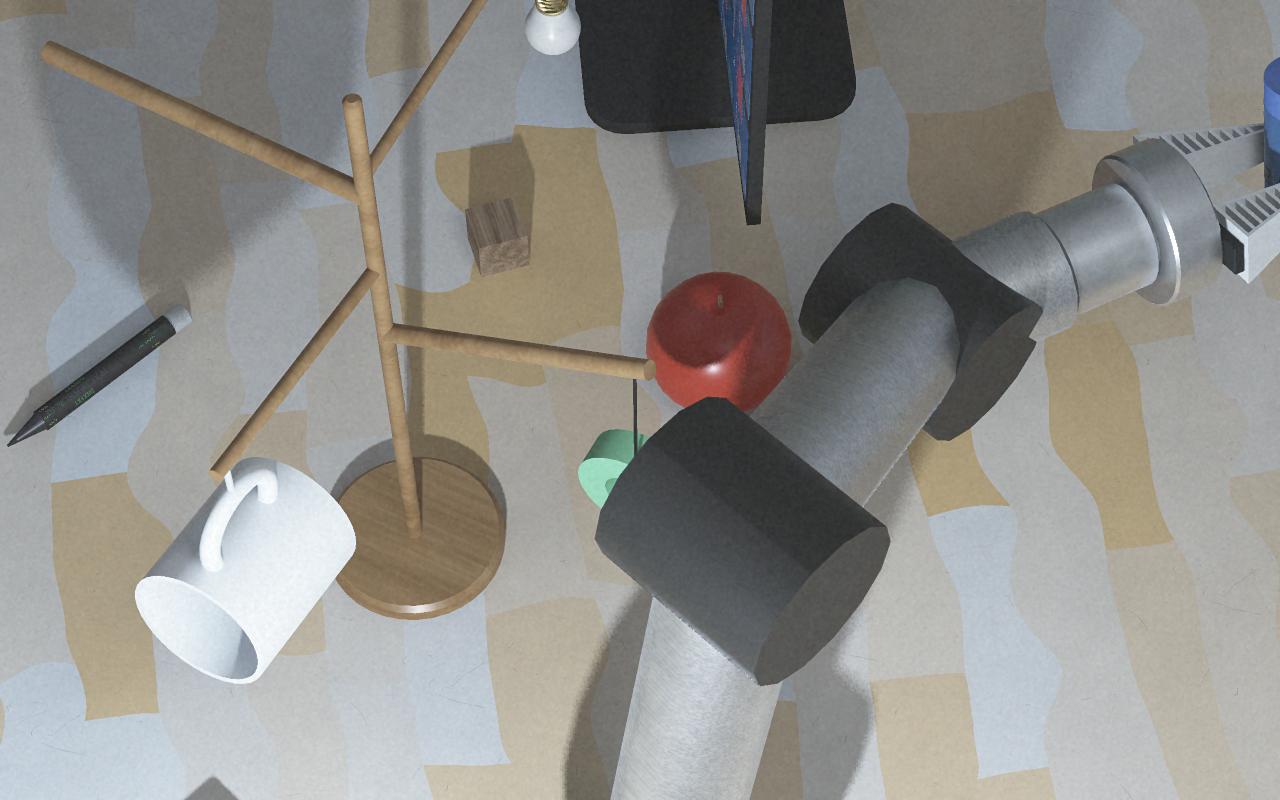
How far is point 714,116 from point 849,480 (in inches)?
24.17

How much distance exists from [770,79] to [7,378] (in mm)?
500

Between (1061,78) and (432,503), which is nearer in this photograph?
(432,503)

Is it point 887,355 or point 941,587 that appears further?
point 941,587

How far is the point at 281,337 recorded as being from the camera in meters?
1.688

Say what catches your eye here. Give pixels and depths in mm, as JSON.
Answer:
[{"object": "cube", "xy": [497, 237], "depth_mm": 1689}, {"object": "marker", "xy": [105, 372], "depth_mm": 1661}]

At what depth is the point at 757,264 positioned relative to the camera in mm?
1714

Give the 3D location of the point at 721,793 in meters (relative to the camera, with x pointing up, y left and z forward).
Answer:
(-0.172, -0.036, 1.249)

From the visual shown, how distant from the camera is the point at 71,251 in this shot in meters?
1.722

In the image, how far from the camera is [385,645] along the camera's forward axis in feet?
5.180

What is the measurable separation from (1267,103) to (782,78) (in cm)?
42.8

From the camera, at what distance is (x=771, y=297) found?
1.626 meters

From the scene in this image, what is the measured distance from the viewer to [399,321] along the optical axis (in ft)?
5.557

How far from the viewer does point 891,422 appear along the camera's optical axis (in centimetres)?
124.3

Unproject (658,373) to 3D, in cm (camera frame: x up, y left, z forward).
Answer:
(1.5, -1.1, 162.1)

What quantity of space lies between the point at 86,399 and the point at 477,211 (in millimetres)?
255

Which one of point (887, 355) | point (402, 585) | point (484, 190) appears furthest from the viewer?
point (484, 190)

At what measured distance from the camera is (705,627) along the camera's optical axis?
1.130 meters
